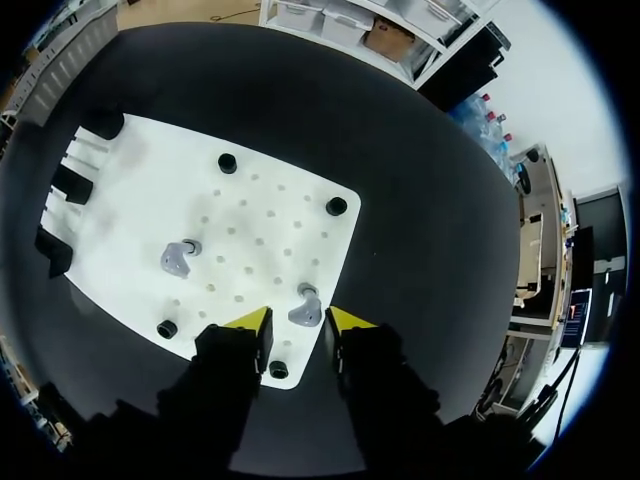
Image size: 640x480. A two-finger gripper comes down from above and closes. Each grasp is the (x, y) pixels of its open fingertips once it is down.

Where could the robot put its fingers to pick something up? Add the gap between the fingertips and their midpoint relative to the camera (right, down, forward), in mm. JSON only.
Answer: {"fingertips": [[290, 252], [305, 348]], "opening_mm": 65, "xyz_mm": [-6, 44, 129]}

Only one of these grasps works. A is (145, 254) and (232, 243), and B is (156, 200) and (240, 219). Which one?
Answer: A

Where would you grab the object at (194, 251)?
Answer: [[180, 206], [199, 310]]

